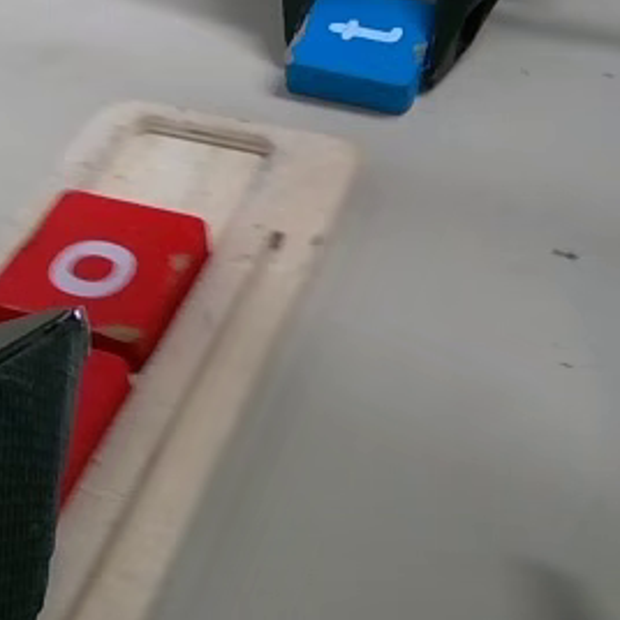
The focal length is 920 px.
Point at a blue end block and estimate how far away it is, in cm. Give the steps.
Pixel: (357, 52)
Endpoints: (299, 33), (425, 61)
Apparent span = sqrt((425 - 299)^2 + (61 - 33)^2) = 129 px
True span ≈ 3.1 cm
Distance = focal length * true span / apparent span = 920 * 3.1 / 129 = 22.1 cm
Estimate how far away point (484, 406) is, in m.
0.158
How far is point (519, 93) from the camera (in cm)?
22.2
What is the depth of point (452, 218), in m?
0.192
